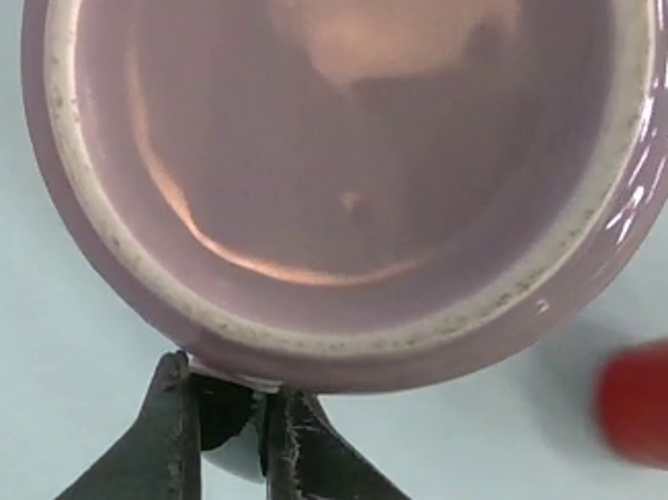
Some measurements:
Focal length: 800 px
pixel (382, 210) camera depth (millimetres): 122
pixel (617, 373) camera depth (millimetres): 532
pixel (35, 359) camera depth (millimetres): 441
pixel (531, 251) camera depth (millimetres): 114
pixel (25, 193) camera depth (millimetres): 461
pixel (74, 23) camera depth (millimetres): 116
